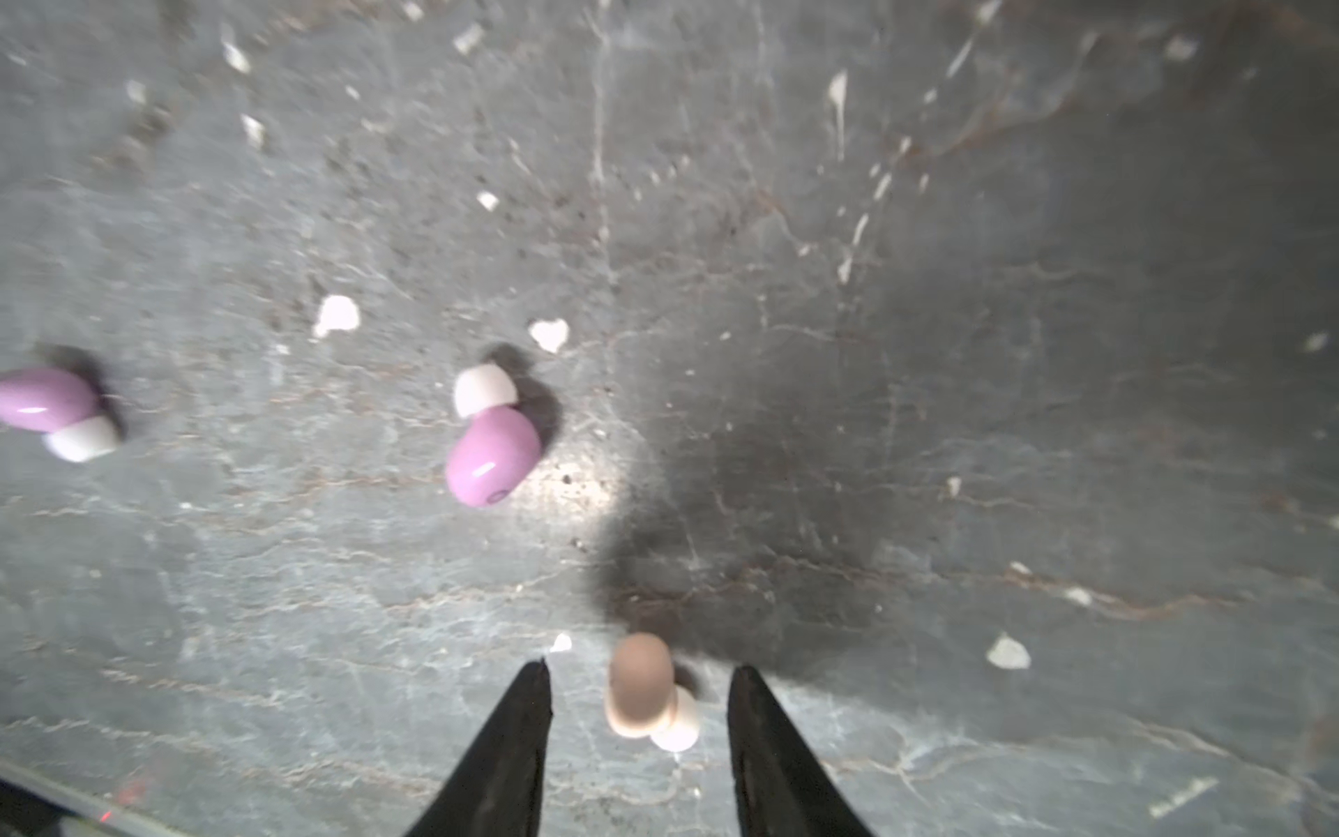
**Question:** Can I get the width of the lilac earbud at <495, 457>, in centimeters?
**Answer:** 1.4

**Question:** Depth of the lilac earbud at <495, 457> from the viewer, in centimeters?
**Answer:** 9.2

